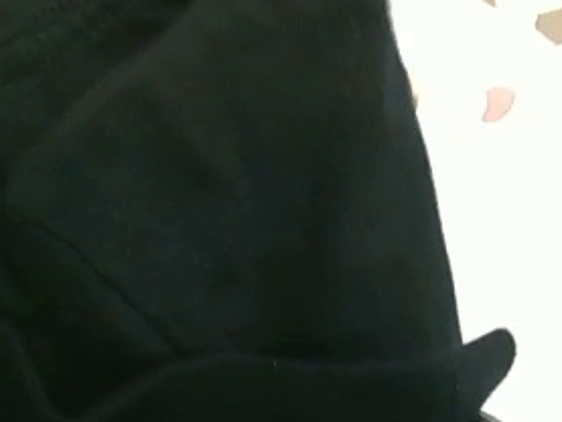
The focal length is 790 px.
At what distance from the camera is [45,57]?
0.156 m

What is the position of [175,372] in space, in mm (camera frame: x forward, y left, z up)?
(157, 21, -32)

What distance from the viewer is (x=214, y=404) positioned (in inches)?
6.30

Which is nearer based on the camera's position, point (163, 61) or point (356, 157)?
point (163, 61)

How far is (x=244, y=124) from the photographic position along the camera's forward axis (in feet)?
0.556

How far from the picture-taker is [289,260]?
0.174 m

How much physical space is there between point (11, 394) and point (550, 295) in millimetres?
133

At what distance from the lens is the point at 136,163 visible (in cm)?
15.8

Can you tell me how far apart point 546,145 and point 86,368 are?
0.125 metres

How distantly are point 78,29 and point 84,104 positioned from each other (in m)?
0.015

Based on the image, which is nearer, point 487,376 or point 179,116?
point 179,116

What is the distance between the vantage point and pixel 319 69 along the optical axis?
0.178 meters

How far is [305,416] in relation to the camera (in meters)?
0.168

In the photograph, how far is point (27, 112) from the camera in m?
0.154

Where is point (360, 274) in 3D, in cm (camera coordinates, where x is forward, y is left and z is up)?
(17.9, -1.8, -1.5)

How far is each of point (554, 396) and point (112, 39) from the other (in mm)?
138

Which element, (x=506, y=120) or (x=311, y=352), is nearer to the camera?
(x=311, y=352)

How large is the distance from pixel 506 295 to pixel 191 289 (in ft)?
0.267

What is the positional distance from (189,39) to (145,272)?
4.8cm

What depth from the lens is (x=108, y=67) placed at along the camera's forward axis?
0.162 meters

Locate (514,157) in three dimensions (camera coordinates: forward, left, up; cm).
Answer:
(19.8, -5.7, 1.3)
